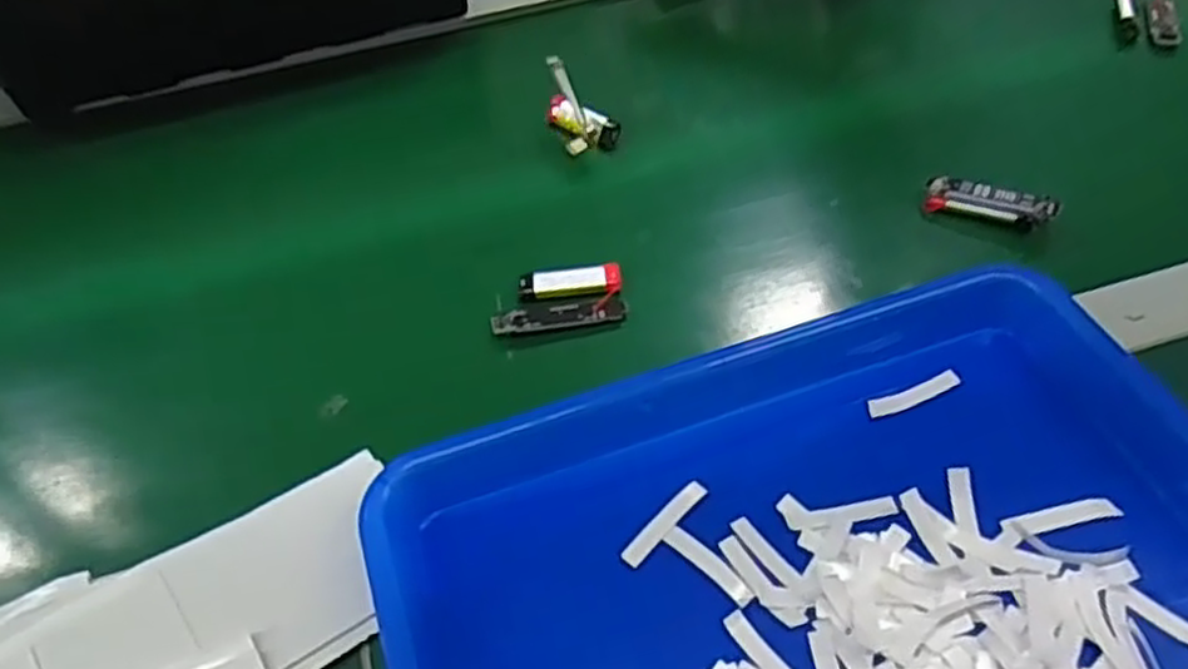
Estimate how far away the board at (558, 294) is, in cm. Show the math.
Endpoints: (490, 318), (624, 301)
True size ≈ 7.2 cm
Apparent size = √((624 - 490)² + (318 - 301)²) = 135 px
Focal length ≈ 900 px
Distance from the camera = focal length · true size / apparent size = 900 · 7.2 / 135 = 48.0 cm
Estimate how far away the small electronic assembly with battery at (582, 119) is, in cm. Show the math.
Endpoints: (545, 59), (619, 139)
True size ≈ 6.9 cm
Apparent size = √((619 - 545)² + (139 - 59)²) = 109 px
Distance from the camera = focal length · true size / apparent size = 900 · 6.9 / 109 = 57.0 cm
